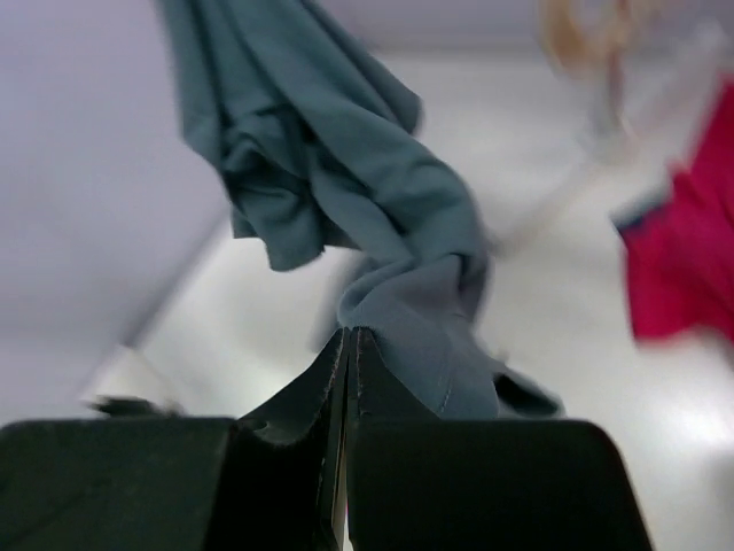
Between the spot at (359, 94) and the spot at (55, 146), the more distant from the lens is the spot at (55, 146).
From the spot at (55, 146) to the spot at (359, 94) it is 572 millimetres.
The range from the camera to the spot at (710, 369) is 378 millimetres.
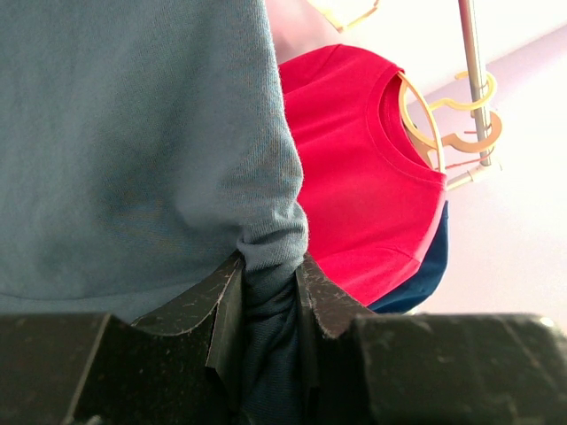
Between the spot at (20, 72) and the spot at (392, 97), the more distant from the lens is the spot at (392, 97).
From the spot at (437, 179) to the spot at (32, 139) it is 418 millimetres.
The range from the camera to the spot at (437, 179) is 441 millimetres.
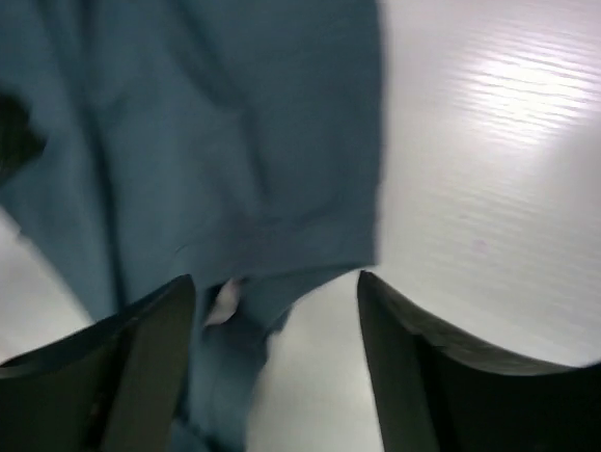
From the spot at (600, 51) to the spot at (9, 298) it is 411 millimetres.
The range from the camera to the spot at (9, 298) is 315 millimetres.
